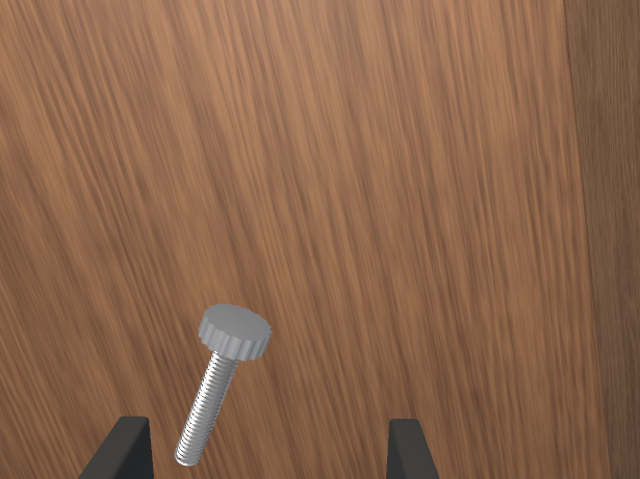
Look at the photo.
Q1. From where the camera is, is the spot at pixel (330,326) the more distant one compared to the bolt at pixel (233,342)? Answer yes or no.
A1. Yes

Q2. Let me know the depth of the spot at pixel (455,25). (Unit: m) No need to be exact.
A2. The spot at pixel (455,25) has a depth from the camera of 0.17 metres.

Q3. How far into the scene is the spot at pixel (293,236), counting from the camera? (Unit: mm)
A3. From where the picture was taken, the spot at pixel (293,236) is about 184 millimetres away.

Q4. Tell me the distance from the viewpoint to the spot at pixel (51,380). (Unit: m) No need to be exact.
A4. The camera sees the spot at pixel (51,380) at a depth of 0.20 metres.

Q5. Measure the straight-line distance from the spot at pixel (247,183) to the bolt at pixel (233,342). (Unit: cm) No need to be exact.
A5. The vector from the spot at pixel (247,183) to the bolt at pixel (233,342) has a length of 6 centimetres.

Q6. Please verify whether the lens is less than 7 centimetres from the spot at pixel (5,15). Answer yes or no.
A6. No

